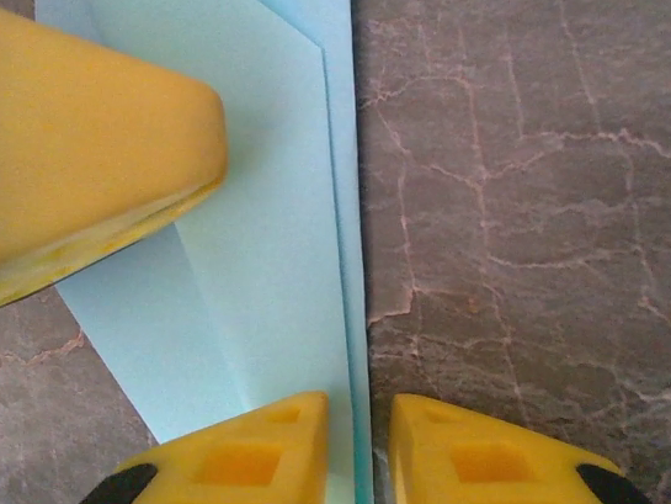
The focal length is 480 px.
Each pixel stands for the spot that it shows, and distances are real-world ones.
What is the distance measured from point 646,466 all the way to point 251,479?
6.0 cm

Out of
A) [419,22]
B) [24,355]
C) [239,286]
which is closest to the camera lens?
[419,22]

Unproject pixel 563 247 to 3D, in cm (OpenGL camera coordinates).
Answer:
(3.6, 0.1, -7.3)

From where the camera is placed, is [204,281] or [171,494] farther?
[204,281]

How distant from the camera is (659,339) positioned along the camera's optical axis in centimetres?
6.8

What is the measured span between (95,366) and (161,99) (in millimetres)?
102

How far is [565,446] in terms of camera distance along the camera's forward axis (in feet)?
0.221

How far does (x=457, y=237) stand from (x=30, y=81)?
6.6cm

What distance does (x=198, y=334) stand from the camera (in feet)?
0.383

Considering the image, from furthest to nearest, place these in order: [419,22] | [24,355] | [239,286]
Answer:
[24,355] > [239,286] > [419,22]

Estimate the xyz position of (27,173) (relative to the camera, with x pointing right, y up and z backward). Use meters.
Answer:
(-0.039, 0.010, -0.062)

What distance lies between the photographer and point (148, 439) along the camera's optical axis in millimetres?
136

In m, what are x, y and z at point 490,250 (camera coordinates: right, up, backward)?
(0.026, 0.000, -0.079)

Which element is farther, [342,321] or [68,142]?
[342,321]

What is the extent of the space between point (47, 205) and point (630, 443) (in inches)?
3.53

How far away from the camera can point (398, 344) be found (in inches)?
3.57

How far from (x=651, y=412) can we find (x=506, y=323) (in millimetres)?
24

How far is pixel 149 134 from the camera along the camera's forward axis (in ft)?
0.232

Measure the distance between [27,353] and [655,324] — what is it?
17.9cm

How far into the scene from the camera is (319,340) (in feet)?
0.323

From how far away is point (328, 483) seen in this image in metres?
0.102

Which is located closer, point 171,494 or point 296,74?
point 171,494

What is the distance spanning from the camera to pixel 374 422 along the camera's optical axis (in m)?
0.096
